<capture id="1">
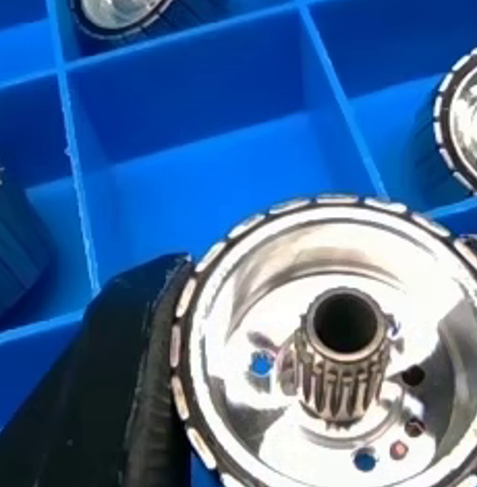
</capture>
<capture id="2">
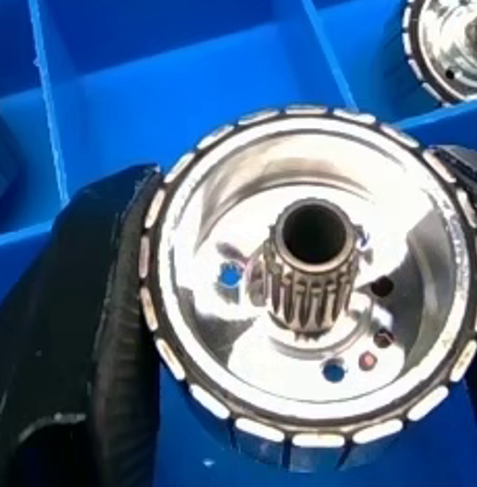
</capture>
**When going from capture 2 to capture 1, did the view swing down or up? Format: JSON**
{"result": "up"}

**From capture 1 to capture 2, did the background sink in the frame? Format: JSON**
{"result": "no"}

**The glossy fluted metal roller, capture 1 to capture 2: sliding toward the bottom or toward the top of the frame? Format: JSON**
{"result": "toward the top"}

